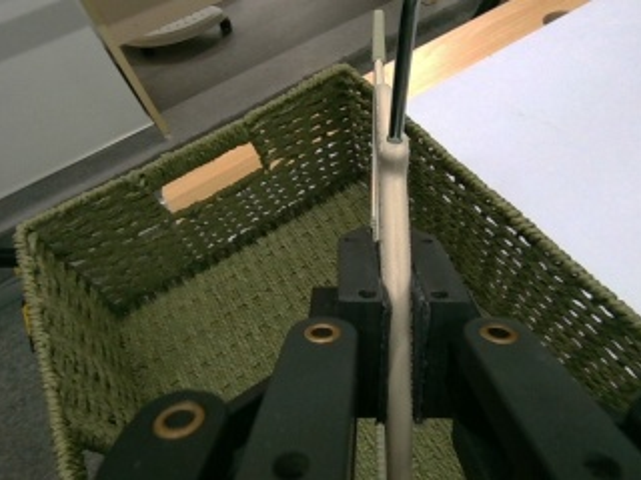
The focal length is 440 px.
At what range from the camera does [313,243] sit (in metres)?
0.380

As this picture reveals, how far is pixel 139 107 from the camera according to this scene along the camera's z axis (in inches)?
53.25

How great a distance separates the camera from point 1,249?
3.759 feet

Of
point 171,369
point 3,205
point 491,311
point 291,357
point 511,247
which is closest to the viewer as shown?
point 291,357

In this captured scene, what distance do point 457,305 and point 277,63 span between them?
168.0 cm

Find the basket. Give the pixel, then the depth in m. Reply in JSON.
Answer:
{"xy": [217, 291], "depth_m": 0.368}

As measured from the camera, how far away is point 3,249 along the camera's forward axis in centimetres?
114.8

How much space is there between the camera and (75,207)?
291 mm

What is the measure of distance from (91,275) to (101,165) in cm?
118.7

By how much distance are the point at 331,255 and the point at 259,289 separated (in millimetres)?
67

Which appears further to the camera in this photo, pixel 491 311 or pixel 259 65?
pixel 259 65

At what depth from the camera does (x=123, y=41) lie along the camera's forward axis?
4.059 ft

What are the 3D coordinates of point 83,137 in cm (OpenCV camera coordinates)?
(-70.8, -30.9, 131.9)

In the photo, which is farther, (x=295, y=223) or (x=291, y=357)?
(x=295, y=223)

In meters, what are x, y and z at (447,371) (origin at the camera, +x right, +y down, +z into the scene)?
(0.024, 0.024, 0.079)

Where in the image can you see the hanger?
(395, 201)

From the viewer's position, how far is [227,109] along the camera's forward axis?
1.500 m

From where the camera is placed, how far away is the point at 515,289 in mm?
267

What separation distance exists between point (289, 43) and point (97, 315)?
1.573 m
